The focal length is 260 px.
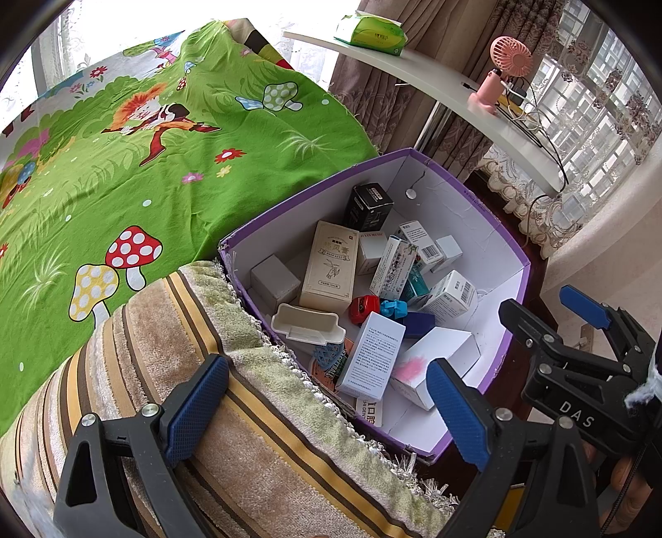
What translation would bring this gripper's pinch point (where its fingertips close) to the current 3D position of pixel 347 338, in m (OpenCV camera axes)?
(0.023, 0.023, 0.144)

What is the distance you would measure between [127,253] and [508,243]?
0.448 metres

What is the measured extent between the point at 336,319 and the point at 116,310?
0.662 ft

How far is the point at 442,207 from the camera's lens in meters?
0.344

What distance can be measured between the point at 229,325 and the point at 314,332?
0.453 ft

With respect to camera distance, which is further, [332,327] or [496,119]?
[496,119]

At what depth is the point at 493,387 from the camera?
2.696 ft

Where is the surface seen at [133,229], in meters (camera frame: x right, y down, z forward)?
(-0.182, -0.054, 0.186)

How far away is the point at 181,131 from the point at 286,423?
14.49 inches

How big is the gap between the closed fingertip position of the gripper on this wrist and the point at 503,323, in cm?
11.6

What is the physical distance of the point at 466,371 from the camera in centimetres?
23.3

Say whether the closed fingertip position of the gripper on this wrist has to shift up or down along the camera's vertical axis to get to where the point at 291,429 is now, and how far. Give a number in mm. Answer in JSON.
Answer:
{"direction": "down", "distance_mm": 25}

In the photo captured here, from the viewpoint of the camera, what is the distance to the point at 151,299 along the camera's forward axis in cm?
12.1

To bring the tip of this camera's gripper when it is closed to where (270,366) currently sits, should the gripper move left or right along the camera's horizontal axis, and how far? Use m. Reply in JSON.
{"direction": "left", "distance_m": 0.027}

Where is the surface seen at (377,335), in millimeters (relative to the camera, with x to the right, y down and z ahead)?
(49, 47, 238)

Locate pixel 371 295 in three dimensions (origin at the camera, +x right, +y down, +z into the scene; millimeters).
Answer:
(52, 11, 290)

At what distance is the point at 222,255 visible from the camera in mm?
182

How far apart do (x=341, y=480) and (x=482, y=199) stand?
1744 millimetres

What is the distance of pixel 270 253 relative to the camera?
270 mm

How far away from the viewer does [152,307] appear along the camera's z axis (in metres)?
0.115

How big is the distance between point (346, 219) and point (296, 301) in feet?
0.435

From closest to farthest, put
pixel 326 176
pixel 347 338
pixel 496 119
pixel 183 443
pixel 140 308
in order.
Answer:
pixel 183 443
pixel 140 308
pixel 326 176
pixel 347 338
pixel 496 119

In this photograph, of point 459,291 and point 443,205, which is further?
point 443,205

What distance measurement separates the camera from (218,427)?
83 mm

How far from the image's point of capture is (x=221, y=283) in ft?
0.536

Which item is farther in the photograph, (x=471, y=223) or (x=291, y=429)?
(x=471, y=223)

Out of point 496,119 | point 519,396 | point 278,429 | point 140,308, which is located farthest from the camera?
point 519,396
